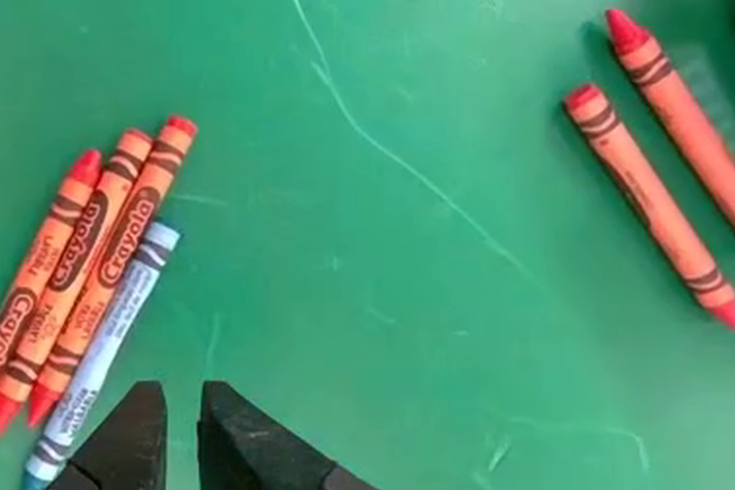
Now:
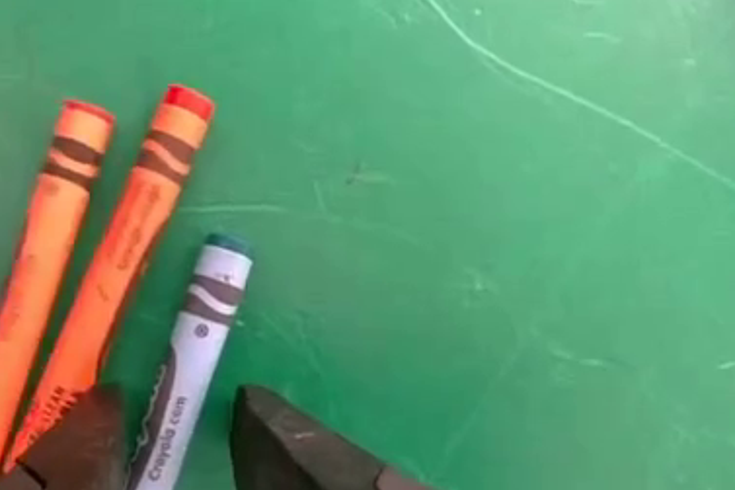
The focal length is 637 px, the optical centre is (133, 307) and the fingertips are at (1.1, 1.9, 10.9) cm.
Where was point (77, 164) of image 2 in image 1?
[131, 168]
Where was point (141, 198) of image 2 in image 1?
[155, 188]
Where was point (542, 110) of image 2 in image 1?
[386, 169]
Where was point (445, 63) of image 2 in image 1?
[336, 132]
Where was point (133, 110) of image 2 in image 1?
[149, 125]
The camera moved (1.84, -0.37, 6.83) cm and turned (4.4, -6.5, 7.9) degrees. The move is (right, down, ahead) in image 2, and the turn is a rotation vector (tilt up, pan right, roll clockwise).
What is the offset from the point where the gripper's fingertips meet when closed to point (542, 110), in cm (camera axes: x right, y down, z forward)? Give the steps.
Same point in image 1: (386, 169)
Lens distortion: small
Without the rotation = (386, 169) rotated by (-4.4, 6.5, -7.9) degrees = (450, 174)
Disparity in x = 450 - 542 = -92 px
Pixels from centre = 450 - 133 = 317 px
Depth = (focal length * move right - pixels from centre * move ahead) / disparity = (637 * 1.84 - 317 * 6.83) / (-92) = (1172.08 - 2165.11) / (-92) = -993.03 / (-92) = 10.8 cm
Right of the camera = (x - centre x) * depth / focal length = (542 - 133) * 10.8 / 637 = 6.9 cm
Down from the camera = (y - centre y) * depth / focal length = (110 - 307) * 10.8 / 637 = -3.3 cm
Offset = (right, down, depth) - fingertips = (6.9, -3.3, 10.8) - (1.1, 1.9, 10.9) = (5.8, -5.2, -0.1) cm
If I closed now, would that point be between the fingertips? no
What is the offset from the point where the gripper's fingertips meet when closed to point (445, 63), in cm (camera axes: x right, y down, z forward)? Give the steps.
Same point in image 1: (336, 132)
Lens distortion: small
Without the rotation = (336, 132) rotated by (-4.4, 6.5, -7.9) degrees = (390, 146)
Disparity in y = 146 - 63 = 83 px
Pixels from centre = 146 - 307 = -161 px
Depth = (focal length * move down - pixels from centre * move ahead) / disparity = (637 * (-0.37) - (-161) * 6.83) / 83 = (-235.69 - (-1099.63)) / 83 = 863.94 / 83 = 10.4 cm
Right of the camera = (x - centre x) * depth / focal length = (445 - 133) * 10.4 / 637 = 5.1 cm
Down from the camera = (y - centre y) * depth / focal length = (63 - 307) * 10.4 / 637 = -4.0 cm
Offset = (right, down, depth) - fingertips = (5.1, -4.0, 10.4) - (1.1, 1.9, 10.9) = (4.0, -5.9, -0.5) cm
If I closed now, would that point be between the fingertips? no
